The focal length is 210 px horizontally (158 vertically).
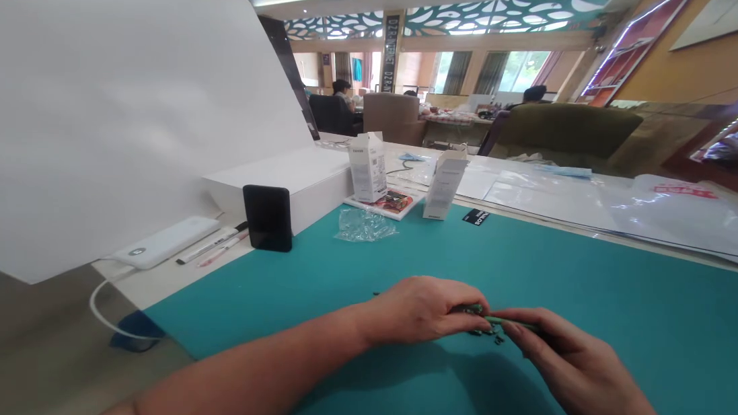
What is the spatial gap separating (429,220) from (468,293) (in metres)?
0.336

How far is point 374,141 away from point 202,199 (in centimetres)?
45.2

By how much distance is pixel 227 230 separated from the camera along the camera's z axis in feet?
1.598

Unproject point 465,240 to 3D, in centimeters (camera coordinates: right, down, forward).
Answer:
(21.8, 9.9, 46.9)

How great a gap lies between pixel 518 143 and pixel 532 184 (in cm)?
106.5

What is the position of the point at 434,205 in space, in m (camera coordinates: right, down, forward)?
(0.157, -0.006, 0.500)

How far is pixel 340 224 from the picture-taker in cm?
48.9

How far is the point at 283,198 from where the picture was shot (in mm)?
382

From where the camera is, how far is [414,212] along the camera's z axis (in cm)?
55.8

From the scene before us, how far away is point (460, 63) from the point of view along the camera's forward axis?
5.330 metres

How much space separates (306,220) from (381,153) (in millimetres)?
299

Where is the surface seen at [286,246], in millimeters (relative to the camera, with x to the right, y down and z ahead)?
(-160, 99, 425)

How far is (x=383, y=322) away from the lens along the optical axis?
0.637 ft

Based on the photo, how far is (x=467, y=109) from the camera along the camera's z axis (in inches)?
135.33

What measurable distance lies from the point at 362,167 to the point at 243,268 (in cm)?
35.9

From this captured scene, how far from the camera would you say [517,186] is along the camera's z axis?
755 mm

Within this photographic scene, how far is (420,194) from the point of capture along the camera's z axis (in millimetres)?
649

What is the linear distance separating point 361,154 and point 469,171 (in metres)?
0.610
